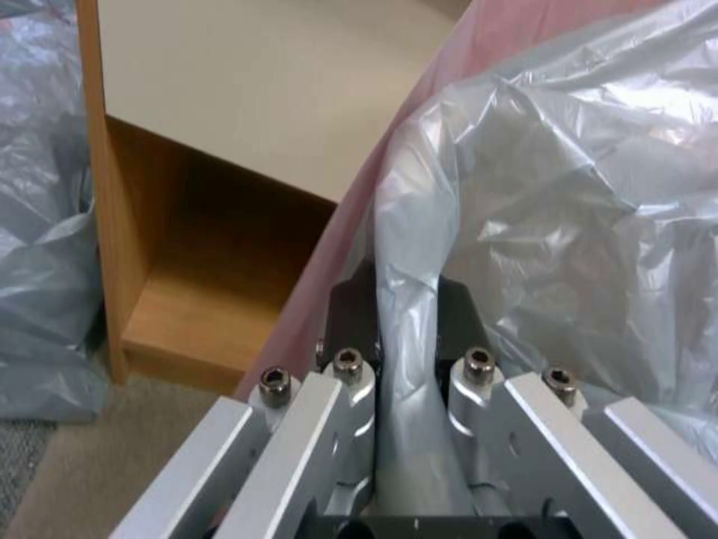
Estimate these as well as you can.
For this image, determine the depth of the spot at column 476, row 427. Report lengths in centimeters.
It's 9.2cm away.
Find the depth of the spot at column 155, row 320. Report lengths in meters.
That's 0.424m.
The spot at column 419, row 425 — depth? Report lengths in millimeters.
Roughly 96mm from the viewpoint.
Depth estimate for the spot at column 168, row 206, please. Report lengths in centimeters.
Depth: 47.4cm.
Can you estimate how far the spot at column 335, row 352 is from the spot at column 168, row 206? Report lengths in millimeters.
453mm
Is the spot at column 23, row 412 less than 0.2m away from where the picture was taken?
No.
